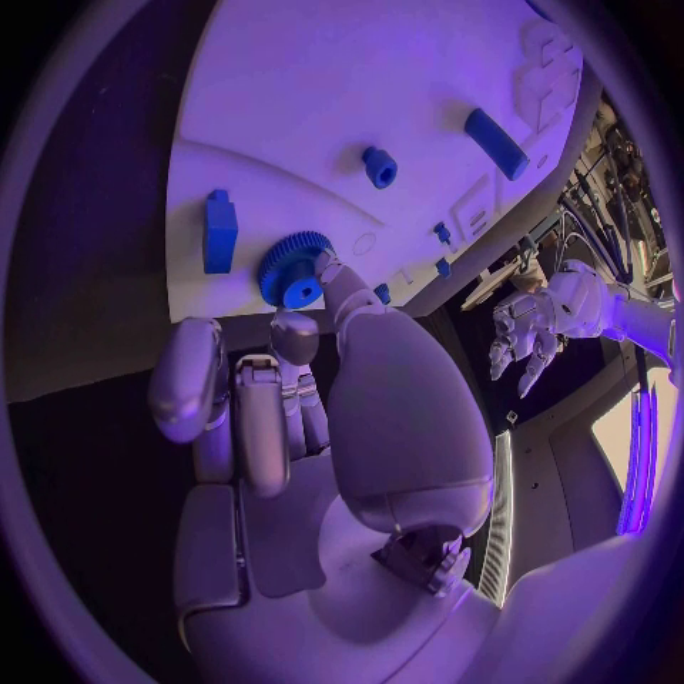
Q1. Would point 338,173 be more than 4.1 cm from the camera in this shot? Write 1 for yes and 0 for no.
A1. 1

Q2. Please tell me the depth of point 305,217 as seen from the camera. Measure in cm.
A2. 10.6 cm or so.

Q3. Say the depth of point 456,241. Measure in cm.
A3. I'd say 23.2 cm.

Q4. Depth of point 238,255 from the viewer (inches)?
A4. 4.1 in or so.

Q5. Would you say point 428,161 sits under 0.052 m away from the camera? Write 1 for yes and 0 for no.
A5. 0

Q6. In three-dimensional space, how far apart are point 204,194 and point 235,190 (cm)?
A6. I get 1.5 cm.

